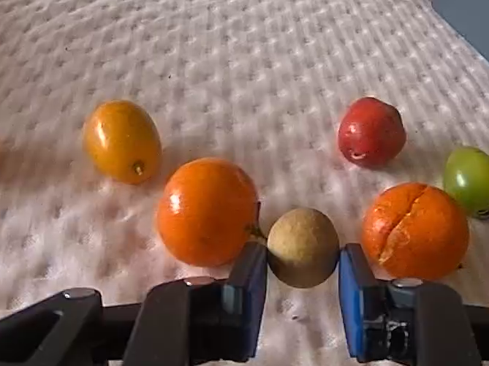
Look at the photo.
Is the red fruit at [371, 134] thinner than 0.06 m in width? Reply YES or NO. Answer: YES
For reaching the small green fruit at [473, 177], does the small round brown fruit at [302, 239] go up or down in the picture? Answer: up
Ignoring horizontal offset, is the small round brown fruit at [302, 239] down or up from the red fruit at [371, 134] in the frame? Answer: down
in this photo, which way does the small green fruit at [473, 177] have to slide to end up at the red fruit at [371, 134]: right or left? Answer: left
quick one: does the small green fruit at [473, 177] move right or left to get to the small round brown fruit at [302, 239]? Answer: left
